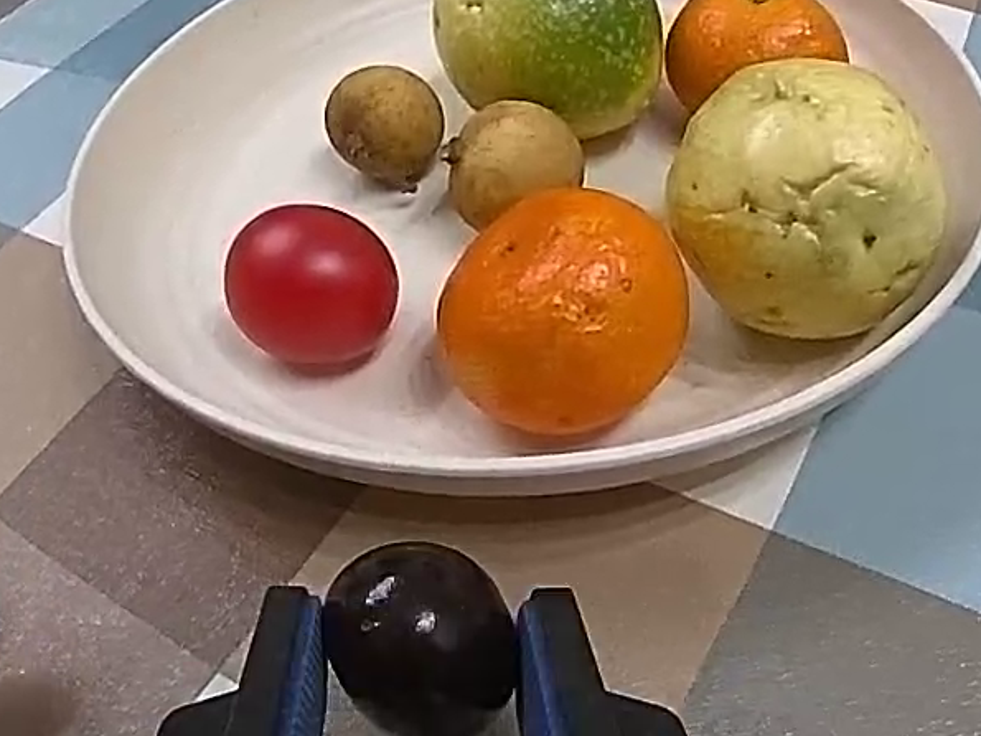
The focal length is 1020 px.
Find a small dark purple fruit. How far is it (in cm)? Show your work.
Position in the image: (421, 659)
Opposite edges: (342, 686), (503, 600)
Apparent size = √((503 − 342)² + (686 − 600)²) = 183 px
Actual size ≈ 2.2 cm
Distance from the camera = focal length × actual size ÷ apparent size = 1020 × 2.2 ÷ 183 = 12.3 cm
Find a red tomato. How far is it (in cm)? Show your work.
Position in the image: (309, 284)
Opposite edges: (228, 250), (391, 325)
Apparent size = √((391 − 228)² + (325 − 250)²) = 179 px
Actual size ≈ 3.3 cm
Distance from the camera = focal length × actual size ÷ apparent size = 1020 × 3.3 ÷ 179 = 18.8 cm
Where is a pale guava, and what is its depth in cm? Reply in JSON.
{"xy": [805, 198], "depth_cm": 14.3}
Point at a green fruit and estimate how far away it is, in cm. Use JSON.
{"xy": [546, 28], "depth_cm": 19.3}
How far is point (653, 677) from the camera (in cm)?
14.3
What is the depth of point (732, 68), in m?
0.195
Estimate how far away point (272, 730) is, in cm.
9.3
